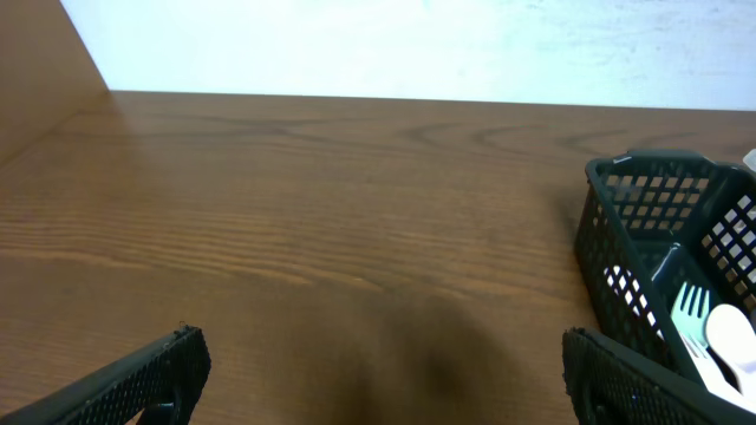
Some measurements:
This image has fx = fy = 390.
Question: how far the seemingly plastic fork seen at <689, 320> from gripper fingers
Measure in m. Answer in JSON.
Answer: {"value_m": 0.31}

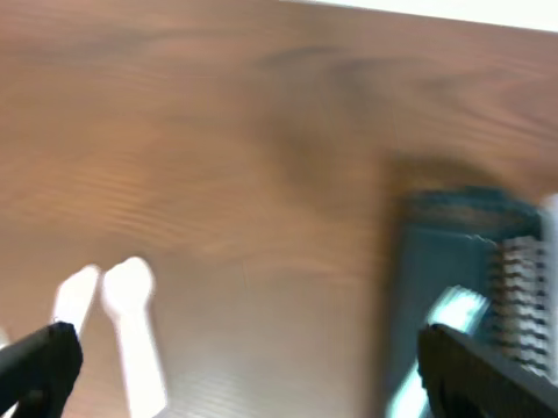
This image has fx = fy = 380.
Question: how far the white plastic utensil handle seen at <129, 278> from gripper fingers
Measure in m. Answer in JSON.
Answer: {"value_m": 0.35}

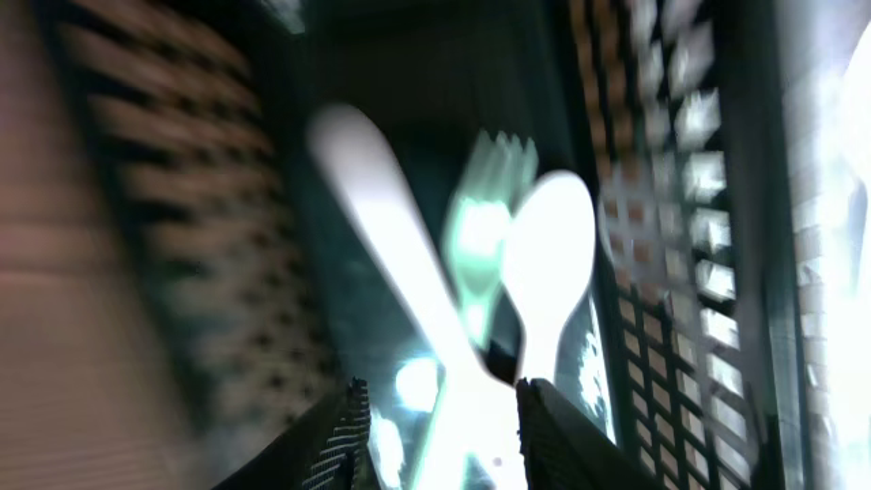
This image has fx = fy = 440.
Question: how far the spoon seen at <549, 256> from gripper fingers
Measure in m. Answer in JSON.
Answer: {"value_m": 0.08}

